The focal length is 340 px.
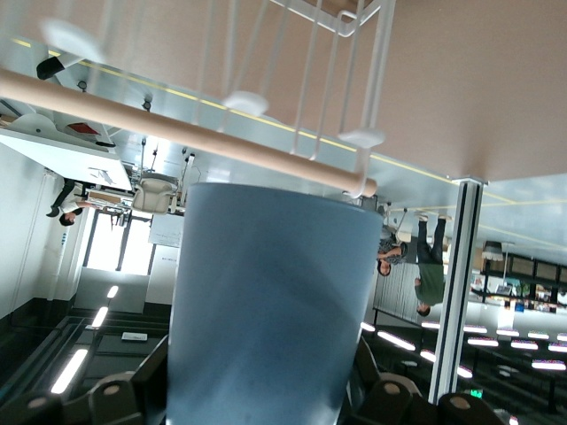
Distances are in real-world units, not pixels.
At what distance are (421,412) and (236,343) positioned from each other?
5.9 centimetres

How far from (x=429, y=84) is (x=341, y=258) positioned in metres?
0.382

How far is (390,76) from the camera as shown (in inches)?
16.09

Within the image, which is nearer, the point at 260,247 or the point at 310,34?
the point at 260,247

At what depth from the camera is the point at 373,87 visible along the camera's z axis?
22.7 centimetres

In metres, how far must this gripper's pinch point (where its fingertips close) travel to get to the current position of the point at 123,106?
0.150

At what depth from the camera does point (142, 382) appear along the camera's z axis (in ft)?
0.382

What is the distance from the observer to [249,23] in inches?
13.88

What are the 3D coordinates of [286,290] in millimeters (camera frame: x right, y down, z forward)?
(0, 22, 102)

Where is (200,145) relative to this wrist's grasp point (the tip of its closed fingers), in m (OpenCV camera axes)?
(-0.042, -0.105, 0.044)

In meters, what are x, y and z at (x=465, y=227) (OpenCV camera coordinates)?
(0.405, 0.026, 0.772)

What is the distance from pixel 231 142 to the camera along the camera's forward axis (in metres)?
0.215

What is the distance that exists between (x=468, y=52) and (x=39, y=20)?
19.41 inches

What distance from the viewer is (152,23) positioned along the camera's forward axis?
0.383 metres

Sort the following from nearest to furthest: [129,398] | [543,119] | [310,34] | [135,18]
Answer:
[129,398] < [310,34] < [135,18] < [543,119]

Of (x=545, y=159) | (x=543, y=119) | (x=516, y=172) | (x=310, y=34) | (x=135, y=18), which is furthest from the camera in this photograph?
(x=516, y=172)

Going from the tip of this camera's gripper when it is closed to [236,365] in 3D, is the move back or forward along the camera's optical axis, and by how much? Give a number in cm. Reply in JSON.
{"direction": "back", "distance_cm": 6.1}

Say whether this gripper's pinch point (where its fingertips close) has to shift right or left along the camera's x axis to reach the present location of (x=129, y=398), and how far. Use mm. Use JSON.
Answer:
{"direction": "left", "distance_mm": 36}

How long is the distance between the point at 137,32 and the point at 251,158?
0.304 meters

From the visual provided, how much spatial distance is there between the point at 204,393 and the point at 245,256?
46 millimetres

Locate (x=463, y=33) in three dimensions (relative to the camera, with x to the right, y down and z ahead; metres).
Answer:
(0.163, -0.168, 0.311)

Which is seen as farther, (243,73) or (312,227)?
(243,73)

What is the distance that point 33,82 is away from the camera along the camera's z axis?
17.5 centimetres

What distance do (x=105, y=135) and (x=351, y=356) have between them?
1802mm

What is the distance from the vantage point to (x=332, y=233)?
0.344ft

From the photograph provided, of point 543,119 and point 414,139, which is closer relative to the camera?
point 543,119

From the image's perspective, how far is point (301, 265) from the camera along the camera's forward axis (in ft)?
0.335
